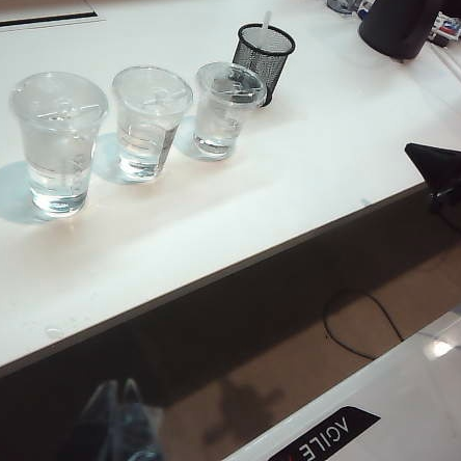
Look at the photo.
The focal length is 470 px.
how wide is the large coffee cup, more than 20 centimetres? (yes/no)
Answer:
no
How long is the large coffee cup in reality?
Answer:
Best guess, 15.8 centimetres.
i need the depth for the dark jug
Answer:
Maybe 94.4 centimetres.
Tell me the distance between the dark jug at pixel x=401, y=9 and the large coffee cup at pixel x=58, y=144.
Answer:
Around 81.9 centimetres, point to point.
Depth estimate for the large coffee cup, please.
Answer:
Maybe 47.0 centimetres.
